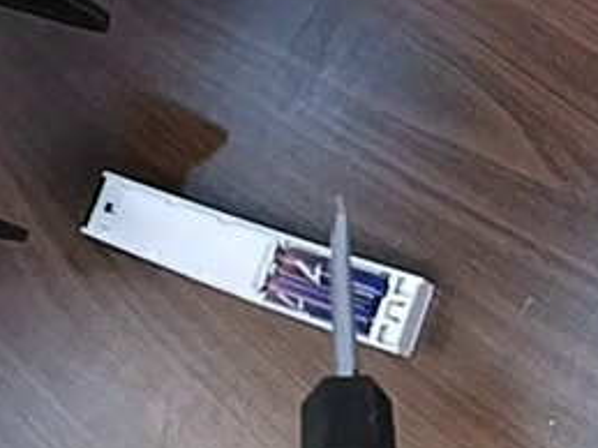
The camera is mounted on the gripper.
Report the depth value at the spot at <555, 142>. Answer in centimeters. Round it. roughly 30 cm
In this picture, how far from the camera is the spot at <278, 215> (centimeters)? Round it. roughly 33 cm
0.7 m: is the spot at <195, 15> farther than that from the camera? no
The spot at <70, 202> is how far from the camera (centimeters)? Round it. roughly 37 cm
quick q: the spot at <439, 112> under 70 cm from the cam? yes
